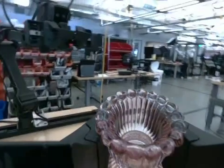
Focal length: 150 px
the spot at pixel (46, 114) or the spot at pixel (193, 86) farther away: the spot at pixel (193, 86)
the spot at pixel (110, 73) or the spot at pixel (171, 66) farther away: the spot at pixel (171, 66)
the spot at pixel (142, 17) or the spot at pixel (65, 68) farther away: the spot at pixel (142, 17)
Euclidean the spot at pixel (193, 86)–the spot at pixel (142, 17): 2.99 meters
spatial distance the spot at pixel (110, 73) to the spot at pixel (65, 68): 0.95 meters
lens-to-spot at pixel (54, 62) distance: 2.19 meters
